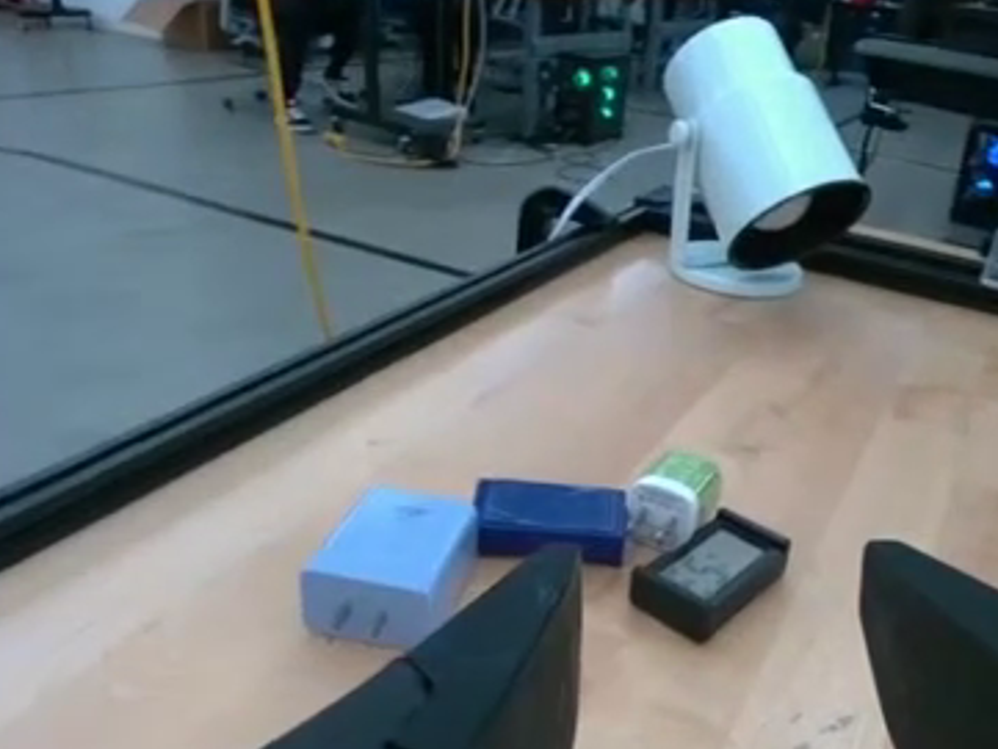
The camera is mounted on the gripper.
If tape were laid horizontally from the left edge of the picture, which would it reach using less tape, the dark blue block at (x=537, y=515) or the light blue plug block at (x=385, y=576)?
The light blue plug block

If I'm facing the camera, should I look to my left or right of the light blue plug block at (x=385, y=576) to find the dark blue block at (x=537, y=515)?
Left

